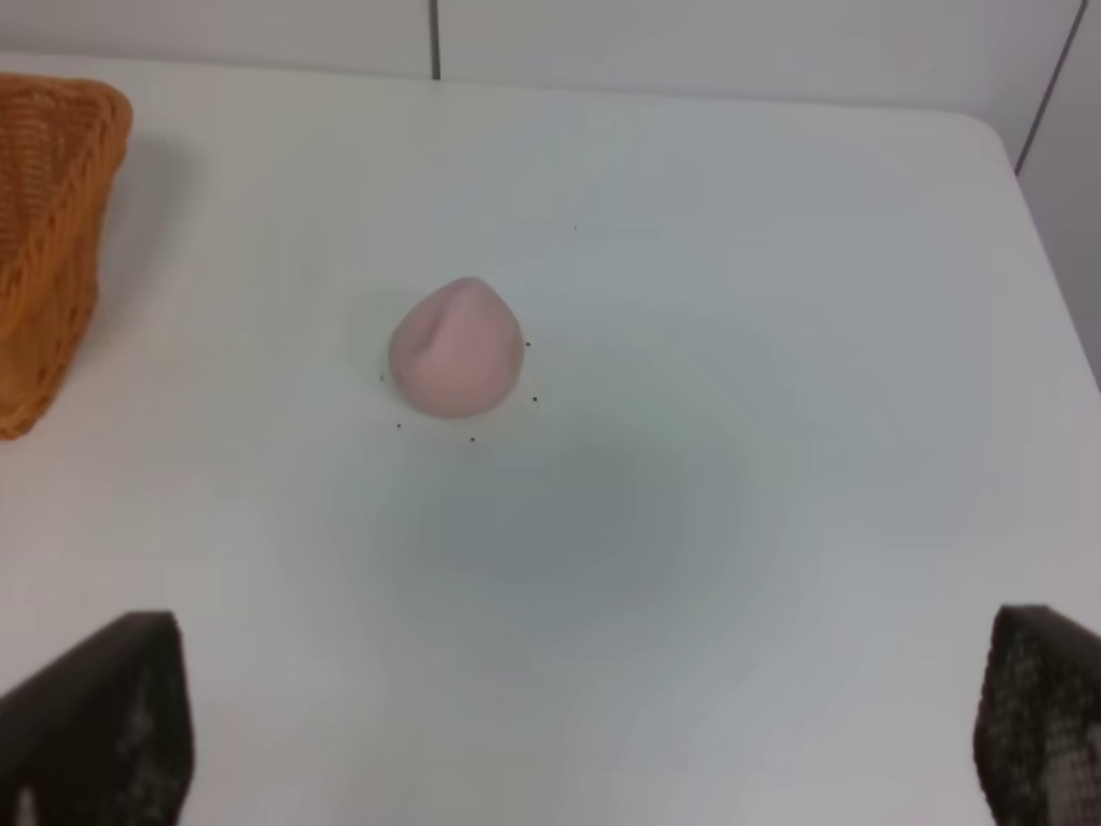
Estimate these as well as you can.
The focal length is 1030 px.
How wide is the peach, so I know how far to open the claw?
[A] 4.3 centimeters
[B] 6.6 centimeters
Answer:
[B] 6.6 centimeters
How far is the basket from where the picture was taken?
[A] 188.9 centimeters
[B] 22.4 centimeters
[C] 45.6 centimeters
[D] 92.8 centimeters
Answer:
[C] 45.6 centimeters
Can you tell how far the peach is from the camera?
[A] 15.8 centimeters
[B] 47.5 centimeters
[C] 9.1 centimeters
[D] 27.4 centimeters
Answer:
[B] 47.5 centimeters
